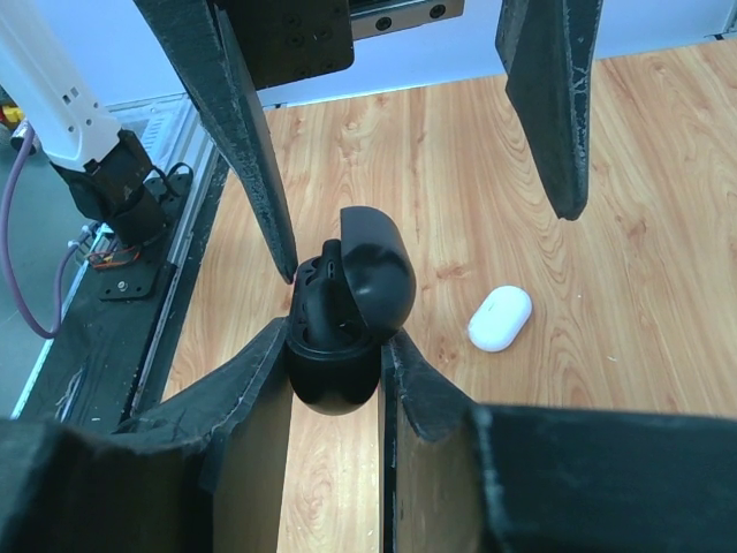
I'd like the distance from the camera to the spot at (x=599, y=80). (Unit: millimetres)
624 mm

Verify: the spot at (x=500, y=168) has smaller depth from the camera than the spot at (x=479, y=81). Answer yes or no.
Yes

How far away does the spot at (x=7, y=356) sit from the point where this was shot (millimetres)?
536 mm

Could you check if the spot at (x=313, y=395) is closer to the camera than 200 mm? Answer yes or no.
Yes

Is the distance from the camera to the spot at (x=240, y=510) greater than the distance to the spot at (x=402, y=114)? Answer yes or no.
No

How far apart, point to point, are the spot at (x=402, y=114) and the spot at (x=500, y=168) (millimetres)?
168 mm

